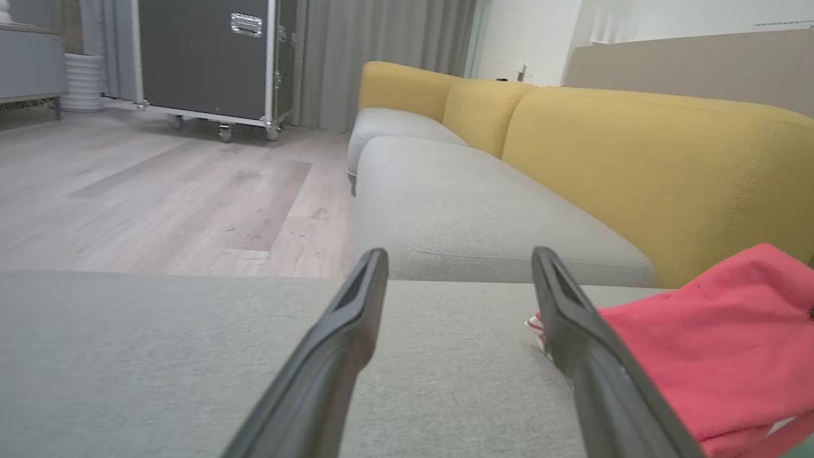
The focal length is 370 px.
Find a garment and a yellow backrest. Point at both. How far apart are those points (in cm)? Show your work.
Garment: at (749, 367), depth ~ 23.1 cm
Yellow backrest: at (706, 175), depth ~ 70.9 cm
Gap in the image plane ~ 35.9 cm
Depth gap = 70.9 - 23.1 = 47.8 cm
Distance = sqrt(gap in the image plane**2 + depth gap**2) = sqrt(35.9**2 + 47.8**2) = 59.8 cm
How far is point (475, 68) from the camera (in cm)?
323.0
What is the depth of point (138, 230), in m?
1.099
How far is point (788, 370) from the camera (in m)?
0.225
